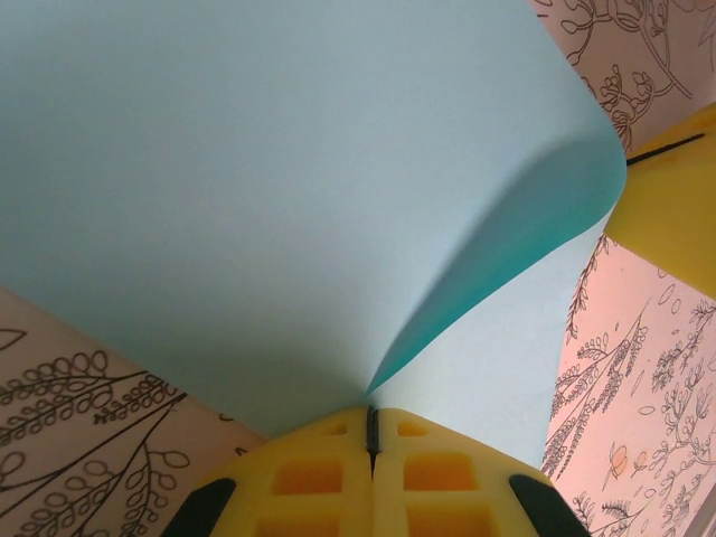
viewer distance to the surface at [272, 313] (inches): 3.0
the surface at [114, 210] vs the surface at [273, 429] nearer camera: surface at [114, 210]
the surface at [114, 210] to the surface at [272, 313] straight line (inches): 1.2
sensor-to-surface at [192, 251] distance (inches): 2.7
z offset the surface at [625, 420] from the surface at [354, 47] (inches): 3.4
